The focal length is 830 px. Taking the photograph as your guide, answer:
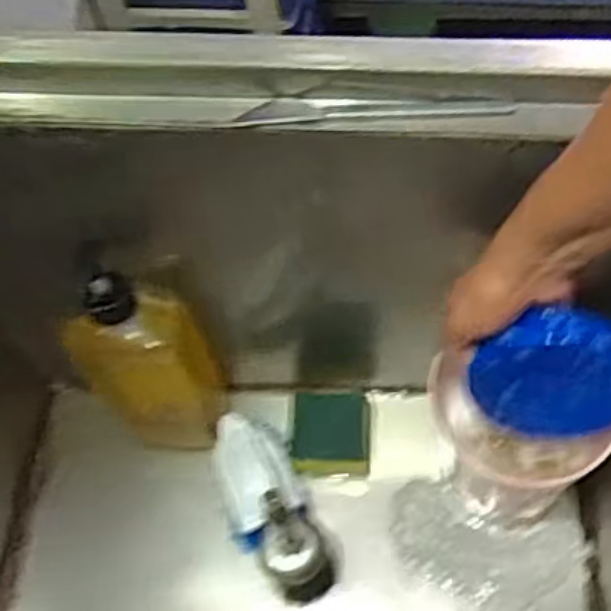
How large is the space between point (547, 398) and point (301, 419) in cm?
29.3

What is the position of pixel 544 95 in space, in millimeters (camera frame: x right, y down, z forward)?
(146, -128, 481)

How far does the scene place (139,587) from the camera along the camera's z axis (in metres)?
0.779

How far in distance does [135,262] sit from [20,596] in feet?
1.043

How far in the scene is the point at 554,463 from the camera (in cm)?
64.9

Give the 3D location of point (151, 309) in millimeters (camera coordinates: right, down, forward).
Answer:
(-113, 1, 663)

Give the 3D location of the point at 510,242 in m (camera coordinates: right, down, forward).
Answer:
(0.126, -0.039, 0.493)

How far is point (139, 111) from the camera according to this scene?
513mm

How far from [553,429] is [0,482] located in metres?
0.510

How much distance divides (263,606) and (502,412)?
304mm

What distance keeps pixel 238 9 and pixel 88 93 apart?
23.1 centimetres

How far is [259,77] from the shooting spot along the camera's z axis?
50.4 centimetres

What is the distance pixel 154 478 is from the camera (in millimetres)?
817

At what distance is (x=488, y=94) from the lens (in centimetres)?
48.8

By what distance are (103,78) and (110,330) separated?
0.644ft

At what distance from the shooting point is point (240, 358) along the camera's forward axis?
2.858 feet

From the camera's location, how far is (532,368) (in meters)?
0.556

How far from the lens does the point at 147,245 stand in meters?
0.680
